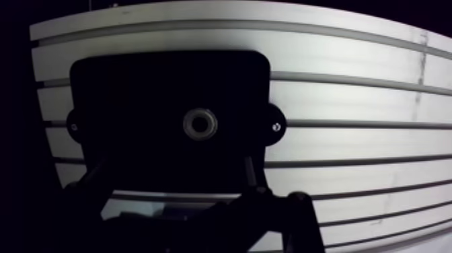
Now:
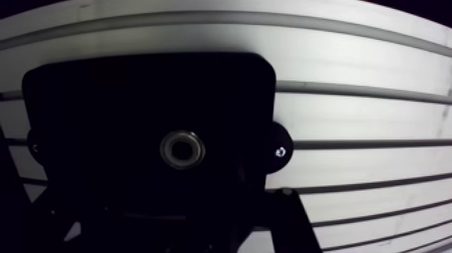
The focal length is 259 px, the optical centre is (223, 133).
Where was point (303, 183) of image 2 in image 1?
[297, 157]
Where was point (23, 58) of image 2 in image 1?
[68, 52]
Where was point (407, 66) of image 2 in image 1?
[379, 59]
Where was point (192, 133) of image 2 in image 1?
[208, 110]
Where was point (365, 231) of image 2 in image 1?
[356, 208]
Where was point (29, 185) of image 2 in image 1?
[60, 164]
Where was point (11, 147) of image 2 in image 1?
[47, 129]
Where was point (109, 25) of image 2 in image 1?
[144, 28]
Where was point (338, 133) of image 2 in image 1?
[323, 114]
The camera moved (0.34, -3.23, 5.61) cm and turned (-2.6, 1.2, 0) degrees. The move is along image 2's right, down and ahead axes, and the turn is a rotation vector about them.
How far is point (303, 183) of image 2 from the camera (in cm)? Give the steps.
Match in image 1: (297, 157)
Lens distortion: small
Without the rotation = (297, 157) rotated by (2.6, -1.2, 0) degrees = (291, 145)
Parallax in y = 145 − 183 = -38 px
Pixels from centre = 145 − 133 = 12 px
Depth = (focal length × move down − pixels from centre × move ahead) ÷ parallax = (259 × (-3.23) − 12 × 5.61) ÷ (-38) = (-836.57 − 67.32) ÷ (-38) = -903.89 ÷ (-38) = 23.8 cm
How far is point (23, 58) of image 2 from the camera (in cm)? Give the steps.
Match in image 1: (68, 52)
Lens distortion: too large to triangulate
Depth ≈ 16.8 cm
